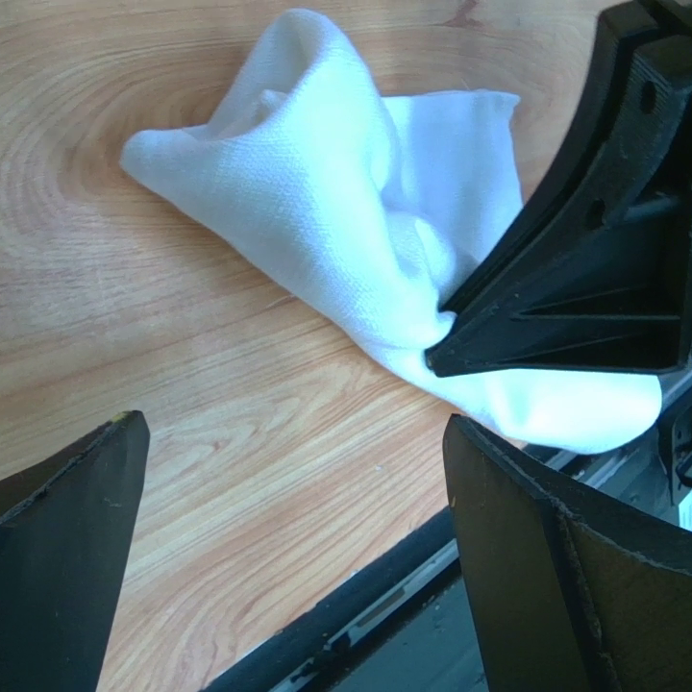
[INFO] the napkin near (353, 186) horizontal side vs hand: right
[INFO] gripper advance needed to reach the napkin near (353, 186) (cm): 6.3
